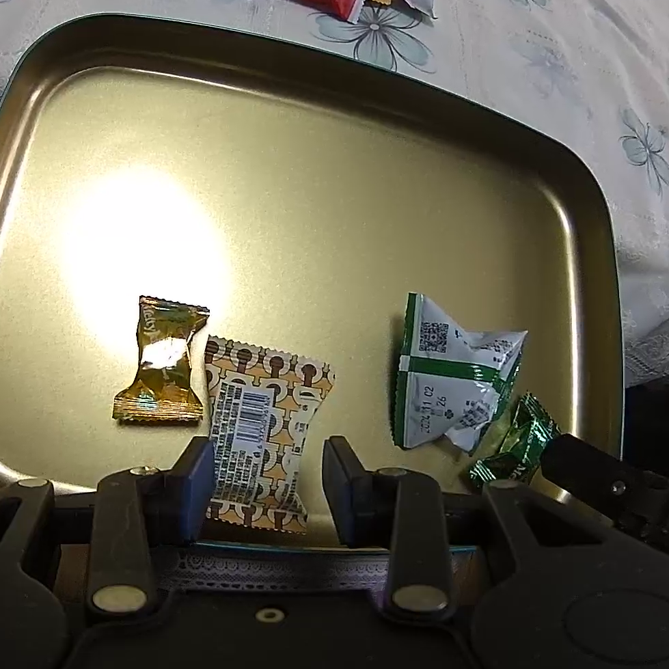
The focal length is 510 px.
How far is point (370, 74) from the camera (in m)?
0.219
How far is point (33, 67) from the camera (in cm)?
18.9
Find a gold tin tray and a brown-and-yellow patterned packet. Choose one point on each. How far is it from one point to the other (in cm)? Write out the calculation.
Gold tin tray: at (284, 188), depth ~ 23.1 cm
Brown-and-yellow patterned packet: at (265, 395), depth ~ 19.6 cm
Offset in the image plane ~ 9.1 cm
Depth offset = 23.1 - 19.6 = 3.5 cm
Distance = sqrt(offset in the image plane**2 + depth offset**2) = sqrt(9.1**2 + 3.5**2) = 9.7 cm
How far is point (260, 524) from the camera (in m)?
0.191
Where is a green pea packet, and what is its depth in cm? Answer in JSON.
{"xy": [455, 376], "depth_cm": 20.3}
